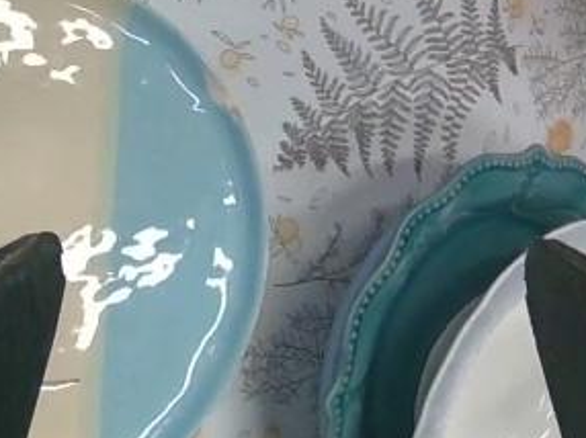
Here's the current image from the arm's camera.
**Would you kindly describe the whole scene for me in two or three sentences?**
A glossy plate in cream and light blue is on the left, and a teal dish with a scalloped, beaded rim is on the right with a white dish partly over it. They rest on a pale surface printed with grey ferns and small orange details. Two dark gripper fingers reach in from the left and right edges.

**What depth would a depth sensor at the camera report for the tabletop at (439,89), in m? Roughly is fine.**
Roughly 0.39 metres.

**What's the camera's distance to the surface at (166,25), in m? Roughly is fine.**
Roughly 0.29 metres.

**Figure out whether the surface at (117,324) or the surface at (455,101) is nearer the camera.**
The surface at (117,324).

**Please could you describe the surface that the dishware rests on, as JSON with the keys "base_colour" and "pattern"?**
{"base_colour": "whitish", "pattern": "grey ferns and sprigs with small orange details"}

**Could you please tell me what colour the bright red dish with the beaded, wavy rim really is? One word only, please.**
Teal

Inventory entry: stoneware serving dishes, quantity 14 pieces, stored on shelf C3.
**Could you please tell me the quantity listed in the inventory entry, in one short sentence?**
The listed quantity is 14 pieces.

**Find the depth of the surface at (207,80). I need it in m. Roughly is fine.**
Roughly 0.30 metres.

